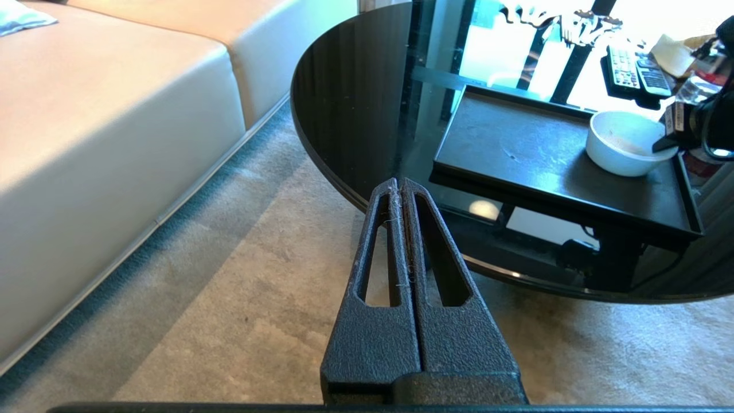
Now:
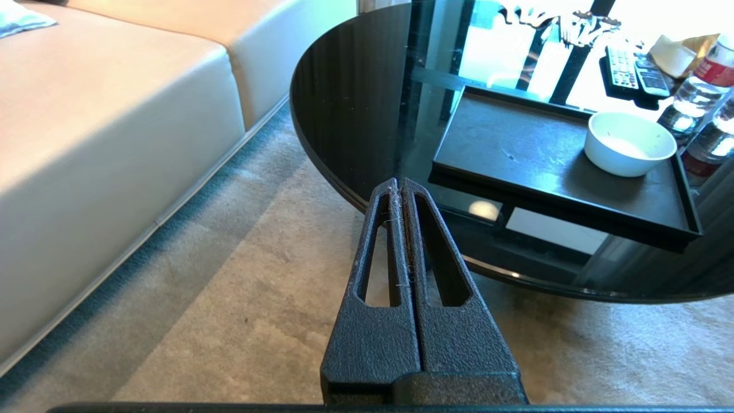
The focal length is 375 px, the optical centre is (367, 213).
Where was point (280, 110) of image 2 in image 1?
[280, 110]
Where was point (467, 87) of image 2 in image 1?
[468, 86]
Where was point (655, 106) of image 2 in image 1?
[656, 106]
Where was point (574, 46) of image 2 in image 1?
[576, 45]
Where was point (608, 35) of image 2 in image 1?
[609, 34]
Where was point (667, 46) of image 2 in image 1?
[669, 46]
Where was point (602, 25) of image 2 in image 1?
[603, 24]
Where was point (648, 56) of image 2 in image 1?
[649, 55]
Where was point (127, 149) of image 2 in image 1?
[127, 148]
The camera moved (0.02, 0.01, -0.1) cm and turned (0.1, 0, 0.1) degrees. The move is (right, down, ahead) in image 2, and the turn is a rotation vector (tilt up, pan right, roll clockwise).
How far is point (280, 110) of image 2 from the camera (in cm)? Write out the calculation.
Same point in image 1: (280, 110)
Lens distortion: small
Corrected for the turn = (280, 110) rotated by (-0.1, 0, -0.1) degrees = (280, 111)
Parallax in y = 111 - 110 = 1 px, too small to triangulate
Estimated depth ≈ 139.5 cm
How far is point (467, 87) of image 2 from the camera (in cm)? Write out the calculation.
Same point in image 1: (468, 86)
Lens distortion: small
Corrected for the turn = (468, 86) rotated by (-0.1, 0, -0.1) degrees = (468, 87)
Parallax in x = 468 - 467 = 1 px, too small to triangulate
Estimated depth ≈ 69.1 cm
